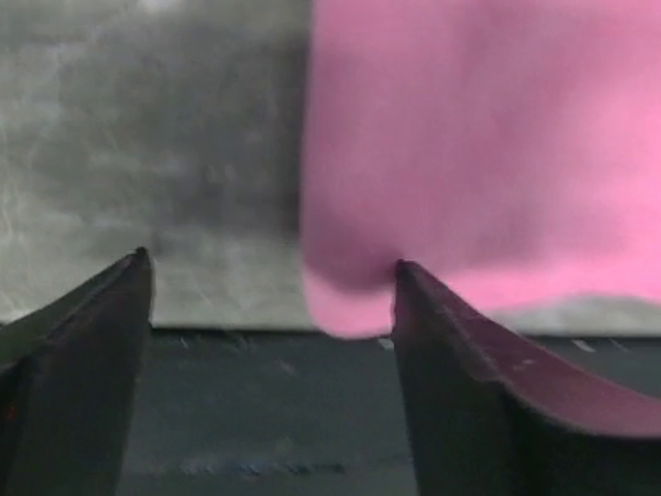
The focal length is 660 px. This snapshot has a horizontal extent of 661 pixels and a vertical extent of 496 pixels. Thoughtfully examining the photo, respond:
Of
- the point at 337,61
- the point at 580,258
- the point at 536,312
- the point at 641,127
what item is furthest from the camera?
the point at 536,312

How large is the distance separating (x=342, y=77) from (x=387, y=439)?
0.14 m

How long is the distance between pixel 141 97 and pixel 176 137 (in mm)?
12

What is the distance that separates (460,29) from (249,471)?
162mm

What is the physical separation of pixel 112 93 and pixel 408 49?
0.193 feet

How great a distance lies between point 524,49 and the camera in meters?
0.13

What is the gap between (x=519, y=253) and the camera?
168 millimetres

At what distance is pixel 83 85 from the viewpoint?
0.403ft

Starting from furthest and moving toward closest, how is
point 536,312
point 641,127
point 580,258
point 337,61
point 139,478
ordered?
point 139,478
point 536,312
point 580,258
point 641,127
point 337,61

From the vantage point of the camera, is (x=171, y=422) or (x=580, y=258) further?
(x=171, y=422)

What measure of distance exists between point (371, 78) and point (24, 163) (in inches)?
2.91

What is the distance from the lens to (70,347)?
0.10 meters

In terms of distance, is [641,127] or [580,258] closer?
[641,127]

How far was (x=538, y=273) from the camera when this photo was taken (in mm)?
172

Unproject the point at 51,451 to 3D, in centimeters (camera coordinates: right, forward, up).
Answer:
(-3.9, 9.2, -2.8)

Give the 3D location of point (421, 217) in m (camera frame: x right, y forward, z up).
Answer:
(0.021, 0.157, 0.007)

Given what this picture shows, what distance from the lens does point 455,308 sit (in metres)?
0.11

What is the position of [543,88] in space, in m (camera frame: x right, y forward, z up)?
(0.045, 0.141, 0.034)

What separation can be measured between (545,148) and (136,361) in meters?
0.10

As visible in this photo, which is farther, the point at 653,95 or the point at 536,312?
the point at 536,312

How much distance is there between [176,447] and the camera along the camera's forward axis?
0.21 meters

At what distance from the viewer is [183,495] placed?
0.23 metres

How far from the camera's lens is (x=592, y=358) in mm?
216
